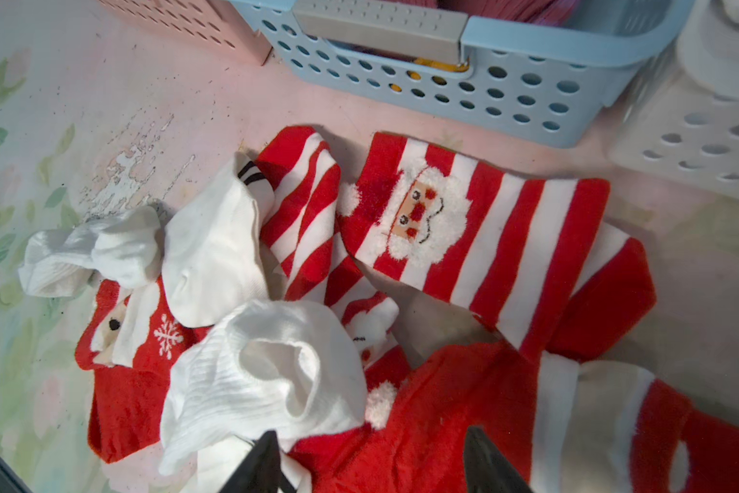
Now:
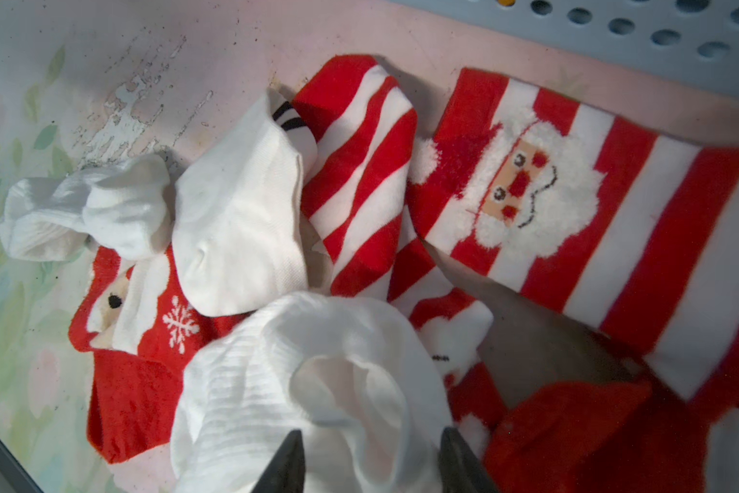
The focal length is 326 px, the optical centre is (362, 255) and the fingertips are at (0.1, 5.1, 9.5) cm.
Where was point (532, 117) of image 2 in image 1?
[424, 164]
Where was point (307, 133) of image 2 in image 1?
[266, 184]
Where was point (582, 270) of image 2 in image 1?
[460, 270]
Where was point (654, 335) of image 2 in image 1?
[499, 309]
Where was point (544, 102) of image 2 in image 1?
[432, 154]
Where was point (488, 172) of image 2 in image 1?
[395, 205]
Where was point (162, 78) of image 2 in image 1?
[154, 146]
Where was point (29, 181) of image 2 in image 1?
[45, 233]
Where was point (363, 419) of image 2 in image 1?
[296, 380]
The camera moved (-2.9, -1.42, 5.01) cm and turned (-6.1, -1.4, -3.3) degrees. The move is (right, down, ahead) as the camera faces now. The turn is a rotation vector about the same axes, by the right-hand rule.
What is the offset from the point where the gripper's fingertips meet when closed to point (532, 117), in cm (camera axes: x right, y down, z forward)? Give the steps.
In image 1: (424, 164)
Lens distortion: small
With the camera's turn undone = (424, 164) rotated by (6.1, 1.4, 3.3) degrees = (441, 129)
Shift in x = 441 - 532 = -91 px
Pixels from centre = 441 - 362 = 79 px
Depth = (focal length · move right - pixels from centre · move ahead) / shift = (326 · (-2.9) - 79 · 5.01) / (-91) = (-945.4 - 395.79) / (-91) = -1341.19 / (-91) = 14.7 cm
Right of the camera ≈ 7.6 cm
Down from the camera ≈ -5.8 cm
Offset = (right, down, depth) - fingertips = (7.6, -5.8, 14.7) - (0.1, 5.1, 9.5) = (7.5, -10.9, 5.2) cm
If I closed now, would that point be between the fingertips? no
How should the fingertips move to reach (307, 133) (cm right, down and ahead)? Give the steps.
In image 1: (266, 184)
Lens distortion: small
With the camera's turn undone = (266, 184) rotated by (6.1, 1.4, 3.3) degrees = (277, 142)
Shift in x = 277 - 307 = -30 px
Pixels from centre = 277 - 362 = -85 px
Depth = (focal length · move right - pixels from centre · move ahead) / shift = (326 · (-2.9) - (-85) · 5.01) / (-30) = (-945.4 - (-425.85)) / (-30) = -519.55 / (-30) = 17.3 cm
Right of the camera ≈ -2.9 cm
Down from the camera ≈ -6.0 cm
Offset = (right, down, depth) - fingertips = (-2.9, -6.0, 17.3) - (0.1, 5.1, 9.5) = (-3.0, -11.1, 7.8) cm
If I closed now, would that point be between the fingertips? no
